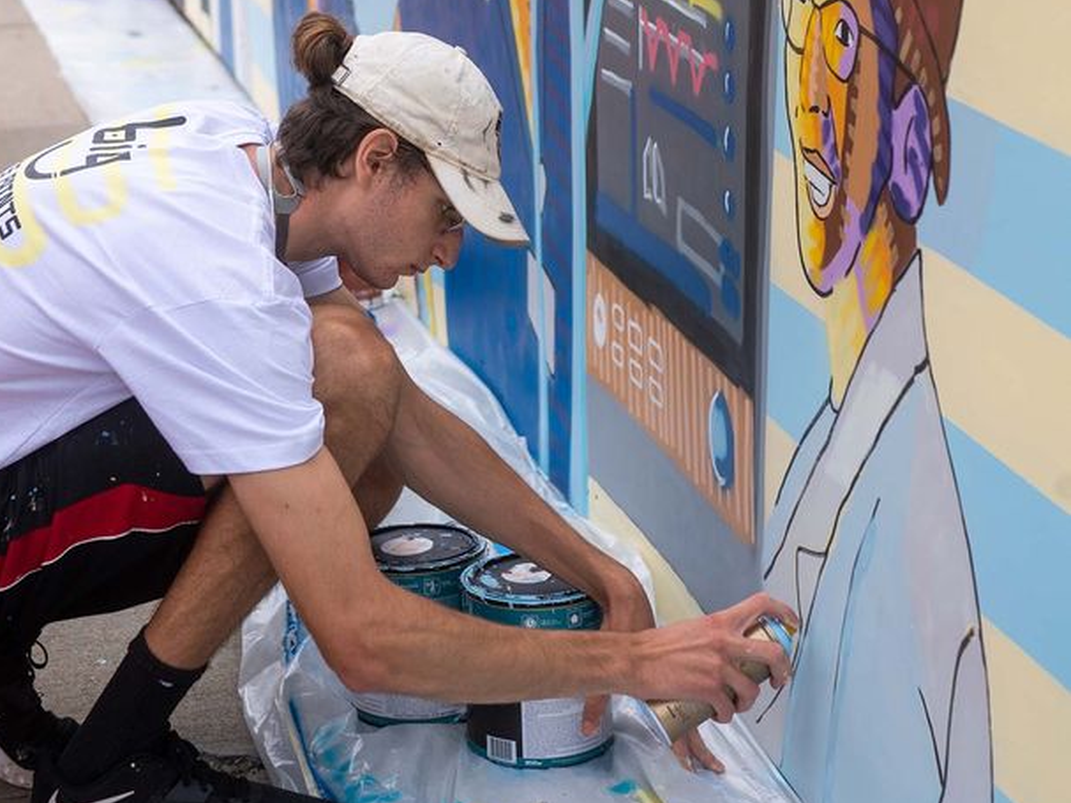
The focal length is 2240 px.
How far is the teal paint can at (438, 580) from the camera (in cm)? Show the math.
Edges: (431, 522), (409, 724)
True size ≈ 31.1 cm
Size in pixels = √((431 − 409)² + (724 − 522)²) = 203 px
Distance = focal length × true size / size in pixels = 2240 × 31.1 / 203 = 343.2 cm
